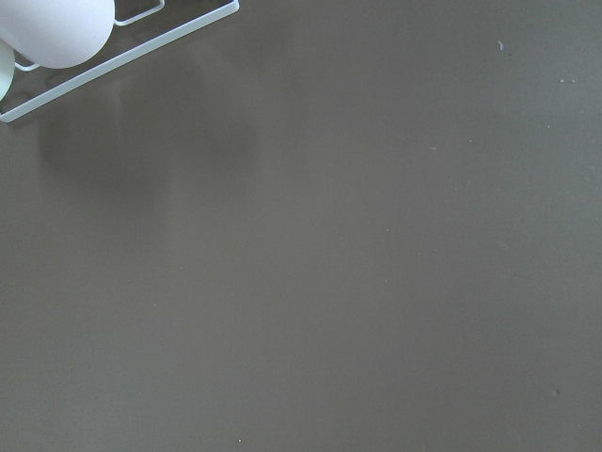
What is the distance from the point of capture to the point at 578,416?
376mm

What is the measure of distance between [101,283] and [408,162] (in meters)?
0.28

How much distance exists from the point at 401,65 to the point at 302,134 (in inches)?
4.01

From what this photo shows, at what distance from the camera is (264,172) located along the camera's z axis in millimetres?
372

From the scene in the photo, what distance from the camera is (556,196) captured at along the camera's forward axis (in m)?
0.37

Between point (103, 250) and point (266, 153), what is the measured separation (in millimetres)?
161

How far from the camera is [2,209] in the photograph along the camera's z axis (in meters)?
0.37

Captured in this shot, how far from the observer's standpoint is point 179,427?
0.38 metres

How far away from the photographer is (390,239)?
1.223ft

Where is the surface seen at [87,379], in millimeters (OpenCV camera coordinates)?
(-183, 129, 374)

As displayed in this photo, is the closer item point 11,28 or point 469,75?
point 11,28

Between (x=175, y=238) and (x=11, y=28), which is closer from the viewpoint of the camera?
(x=11, y=28)

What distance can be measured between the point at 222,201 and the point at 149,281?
9.2 centimetres

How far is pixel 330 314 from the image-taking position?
14.72 inches

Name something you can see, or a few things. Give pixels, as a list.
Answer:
- white wire rack [123, 58]

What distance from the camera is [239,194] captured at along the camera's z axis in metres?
0.37

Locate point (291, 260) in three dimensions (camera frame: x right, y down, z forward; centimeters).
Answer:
(-0.9, 2.7, 37.3)
